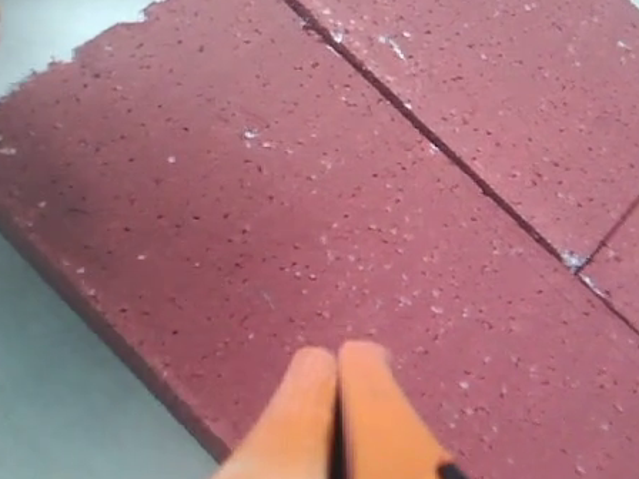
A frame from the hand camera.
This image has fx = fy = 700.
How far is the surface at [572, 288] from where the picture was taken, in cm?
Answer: ~23.4 centimeters
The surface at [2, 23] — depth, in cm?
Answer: ~27.7 centimeters
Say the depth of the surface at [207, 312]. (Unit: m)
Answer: ~0.207 meters
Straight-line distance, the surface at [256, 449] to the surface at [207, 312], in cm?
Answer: ~12.6 centimeters
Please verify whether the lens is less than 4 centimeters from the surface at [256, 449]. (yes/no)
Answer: no
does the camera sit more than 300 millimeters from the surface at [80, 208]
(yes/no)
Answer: no
